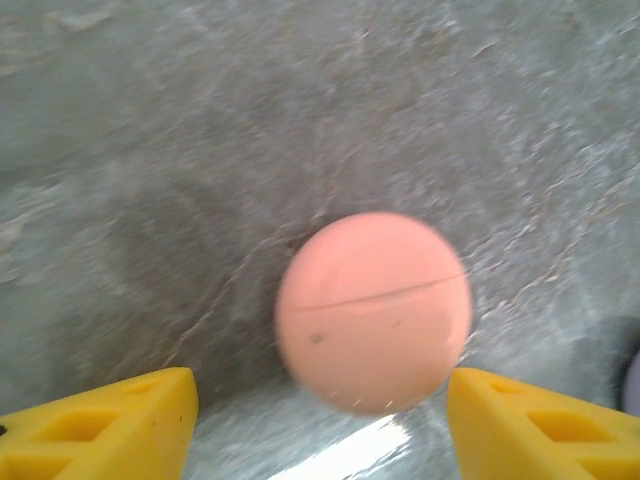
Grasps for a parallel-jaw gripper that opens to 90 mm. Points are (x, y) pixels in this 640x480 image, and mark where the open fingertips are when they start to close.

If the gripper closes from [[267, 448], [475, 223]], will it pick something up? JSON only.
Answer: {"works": true}

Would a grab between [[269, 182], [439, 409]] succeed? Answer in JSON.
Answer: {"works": true}

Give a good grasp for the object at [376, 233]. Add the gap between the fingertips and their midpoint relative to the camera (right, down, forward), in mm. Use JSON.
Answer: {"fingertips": [[305, 432], [413, 187]], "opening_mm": 70, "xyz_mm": [12, 17, 103]}

